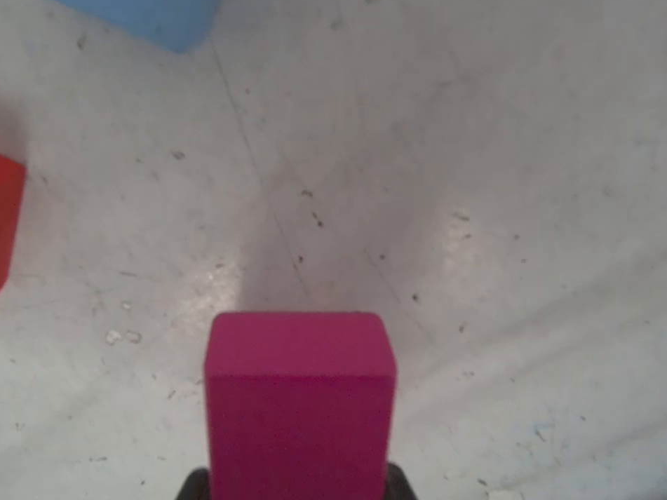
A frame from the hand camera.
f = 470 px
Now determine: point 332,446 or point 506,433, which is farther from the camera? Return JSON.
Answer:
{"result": "point 506,433"}
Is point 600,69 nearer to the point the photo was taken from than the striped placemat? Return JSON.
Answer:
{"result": null}
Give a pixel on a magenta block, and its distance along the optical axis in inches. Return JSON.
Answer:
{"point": [299, 461], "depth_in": 2.9}
